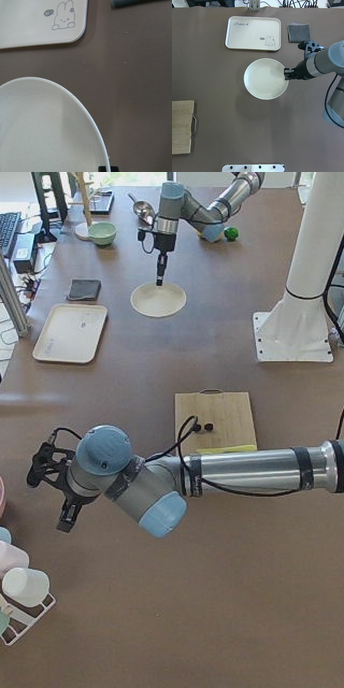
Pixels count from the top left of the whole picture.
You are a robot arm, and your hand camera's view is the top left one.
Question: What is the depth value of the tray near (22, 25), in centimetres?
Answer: 38.0

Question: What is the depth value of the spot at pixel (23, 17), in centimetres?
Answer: 38.2

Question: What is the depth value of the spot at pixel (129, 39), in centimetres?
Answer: 27.1

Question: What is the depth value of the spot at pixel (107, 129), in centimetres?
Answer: 26.4

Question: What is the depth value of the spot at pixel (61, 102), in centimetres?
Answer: 20.2

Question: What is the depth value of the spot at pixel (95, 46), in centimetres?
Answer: 29.6

